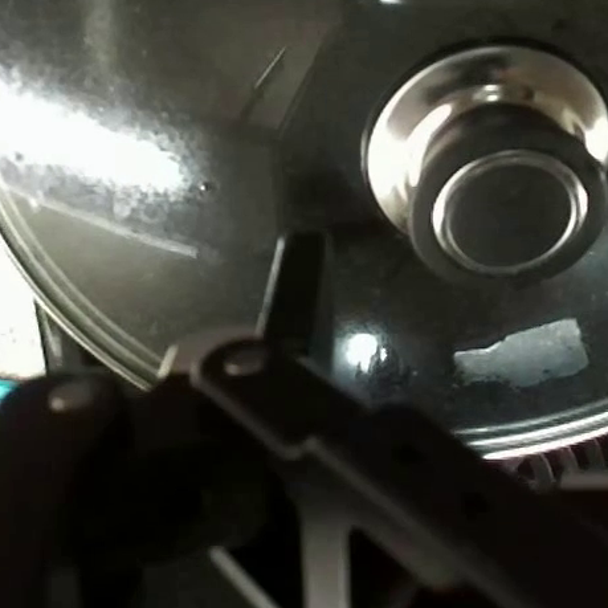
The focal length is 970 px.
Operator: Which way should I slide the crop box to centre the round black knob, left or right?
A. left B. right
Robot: B
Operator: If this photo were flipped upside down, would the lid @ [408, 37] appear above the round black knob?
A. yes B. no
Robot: B
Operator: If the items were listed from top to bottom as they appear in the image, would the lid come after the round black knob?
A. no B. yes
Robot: A
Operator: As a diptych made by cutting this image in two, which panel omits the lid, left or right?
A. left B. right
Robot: A
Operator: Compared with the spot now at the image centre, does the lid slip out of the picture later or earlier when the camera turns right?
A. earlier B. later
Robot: B
